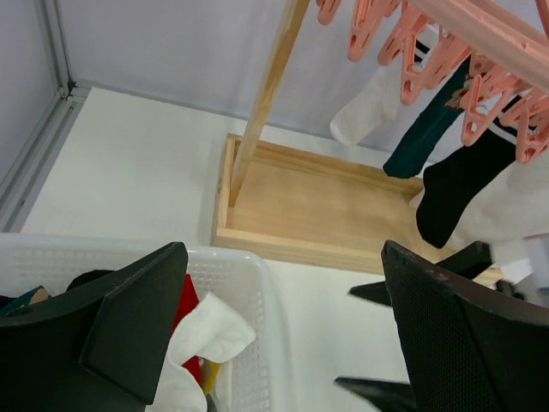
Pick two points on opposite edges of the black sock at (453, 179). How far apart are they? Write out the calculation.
Real size ≈ 8.2 cm
Opposite edges: (435, 164), (473, 196)
Size in the image = √((473 − 435)² + (196 − 164)²) = 50 px
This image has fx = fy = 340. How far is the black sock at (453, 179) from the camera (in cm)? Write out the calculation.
Depth = focal length × real size / size in the image = 340 × 8.2 / 50 = 55.8 cm
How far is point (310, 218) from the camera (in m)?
0.65
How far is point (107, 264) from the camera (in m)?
0.41
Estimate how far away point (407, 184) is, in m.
0.76
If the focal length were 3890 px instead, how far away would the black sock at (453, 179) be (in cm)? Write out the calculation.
Depth = focal length × real size / size in the image = 3890 × 8.2 / 50 = 638.0 cm
